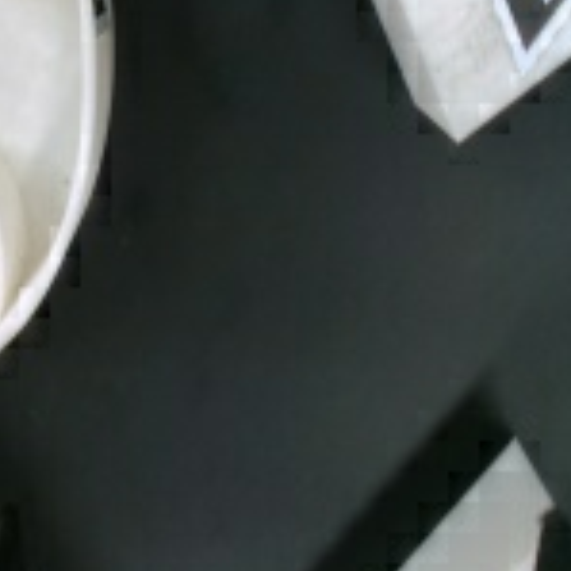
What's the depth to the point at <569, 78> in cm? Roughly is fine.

~20cm

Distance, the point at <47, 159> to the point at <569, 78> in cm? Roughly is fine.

~16cm

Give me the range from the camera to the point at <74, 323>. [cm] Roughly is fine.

~19cm

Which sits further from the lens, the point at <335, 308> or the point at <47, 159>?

the point at <335, 308>

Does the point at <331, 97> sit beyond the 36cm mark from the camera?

no

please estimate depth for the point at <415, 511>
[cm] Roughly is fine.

~22cm

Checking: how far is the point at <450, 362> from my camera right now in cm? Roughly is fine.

~21cm

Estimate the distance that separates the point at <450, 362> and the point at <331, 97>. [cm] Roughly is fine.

~7cm

